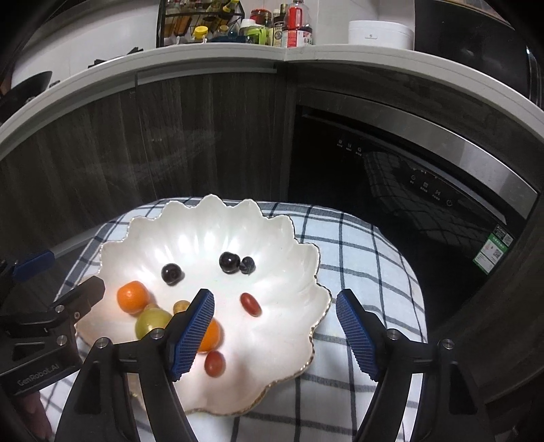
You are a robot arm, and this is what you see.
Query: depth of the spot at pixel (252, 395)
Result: 4.8 in
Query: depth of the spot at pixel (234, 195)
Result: 24.7 in
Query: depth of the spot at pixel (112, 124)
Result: 12.0 in
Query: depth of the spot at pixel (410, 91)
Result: 9.6 in
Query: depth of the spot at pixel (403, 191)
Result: 13.7 in
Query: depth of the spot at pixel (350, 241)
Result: 13.0 in
